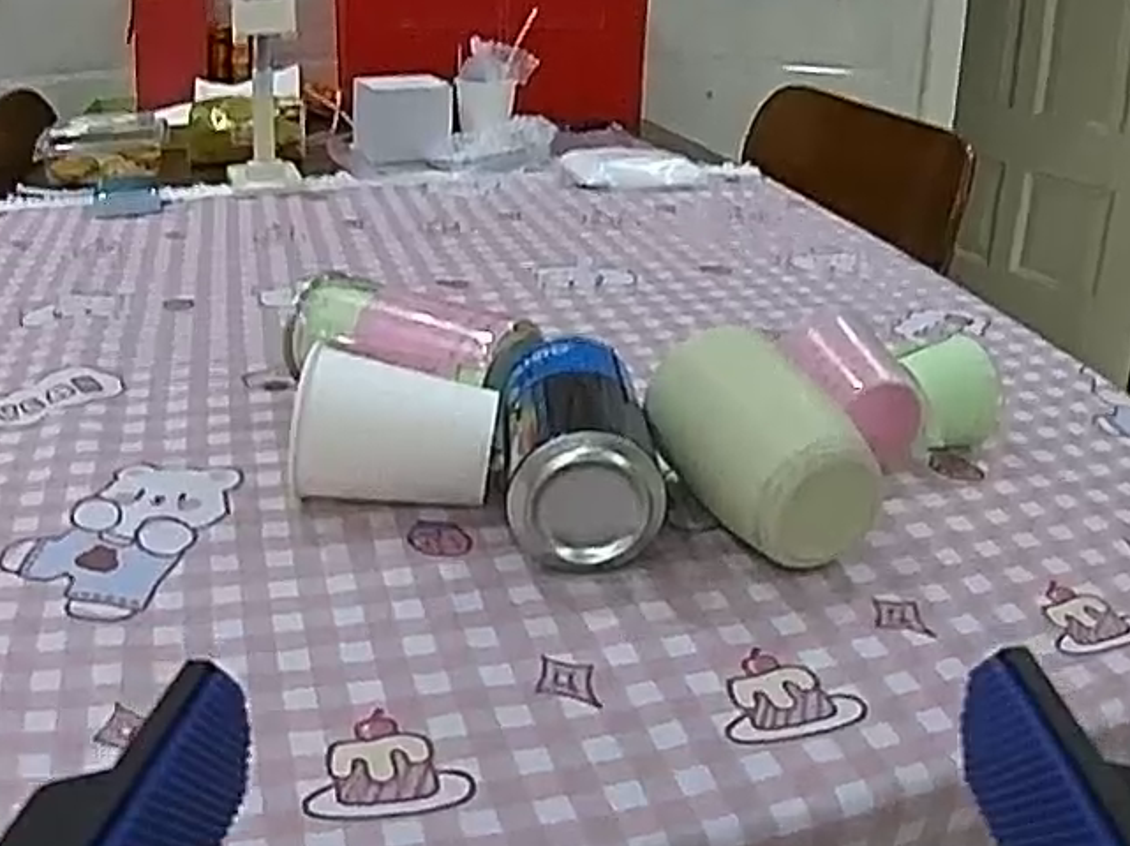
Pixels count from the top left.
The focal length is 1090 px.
Should a rope on the small green cup located at (952, 390) be pulled rightwards to centre it in the frame?
Answer: no
Reading the objects left to right like words in a sentence, does the large pale green cup located at (762, 441) come after or before the pink-and-green cup located at (399, 326)?
Answer: after
Measuring how far the blue-banded metal cup located at (580, 455) is from the small green cup located at (952, 390), with the tape's end hooked on the blue-banded metal cup located at (580, 455), which way does the tape run across the photo: right or left?
Answer: right
